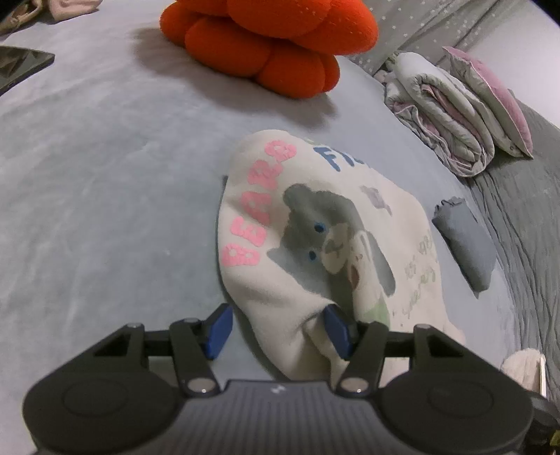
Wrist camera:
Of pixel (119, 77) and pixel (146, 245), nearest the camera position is pixel (146, 245).
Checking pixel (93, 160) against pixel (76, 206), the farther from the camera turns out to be pixel (93, 160).
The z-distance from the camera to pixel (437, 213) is 43.5 centimetres.
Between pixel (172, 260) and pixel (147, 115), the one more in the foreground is pixel (172, 260).
